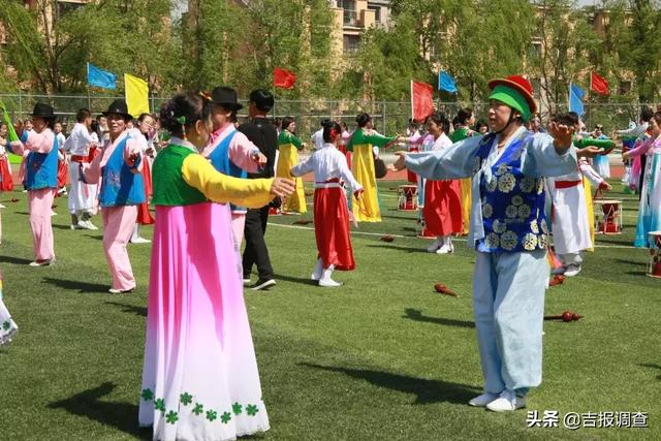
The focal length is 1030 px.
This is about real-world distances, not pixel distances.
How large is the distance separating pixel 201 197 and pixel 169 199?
186 millimetres

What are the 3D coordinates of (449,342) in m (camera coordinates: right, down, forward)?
(0.99, 1.01, 8.52)

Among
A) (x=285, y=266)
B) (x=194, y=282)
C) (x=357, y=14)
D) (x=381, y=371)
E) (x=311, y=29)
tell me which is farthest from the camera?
(x=357, y=14)

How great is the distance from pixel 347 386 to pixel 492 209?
1567mm

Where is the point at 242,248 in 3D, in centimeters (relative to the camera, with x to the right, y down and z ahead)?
(-126, 40, 1473)

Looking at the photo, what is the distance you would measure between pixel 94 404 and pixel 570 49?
2243 inches

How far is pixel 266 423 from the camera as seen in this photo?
19.4 feet

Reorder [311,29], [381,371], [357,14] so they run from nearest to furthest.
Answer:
[381,371] < [311,29] < [357,14]

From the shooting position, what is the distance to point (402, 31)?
54688 millimetres

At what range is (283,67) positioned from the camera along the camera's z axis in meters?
52.2

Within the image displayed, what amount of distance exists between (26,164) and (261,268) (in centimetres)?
422

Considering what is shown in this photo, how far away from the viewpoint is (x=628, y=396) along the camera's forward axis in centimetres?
684

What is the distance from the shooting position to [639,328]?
29.7 feet

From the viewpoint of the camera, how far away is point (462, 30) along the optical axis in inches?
2137

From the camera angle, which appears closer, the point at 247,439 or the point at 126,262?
the point at 247,439

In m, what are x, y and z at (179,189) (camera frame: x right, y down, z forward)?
(-0.86, -0.18, 5.89)

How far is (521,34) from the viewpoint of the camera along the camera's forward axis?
56344mm

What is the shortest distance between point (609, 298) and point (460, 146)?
14.5 feet

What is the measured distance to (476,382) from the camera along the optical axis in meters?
7.18

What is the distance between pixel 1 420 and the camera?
20.8 ft

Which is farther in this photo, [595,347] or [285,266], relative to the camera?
[285,266]

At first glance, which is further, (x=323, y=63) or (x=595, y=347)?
(x=323, y=63)

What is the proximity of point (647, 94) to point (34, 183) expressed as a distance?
49694 mm
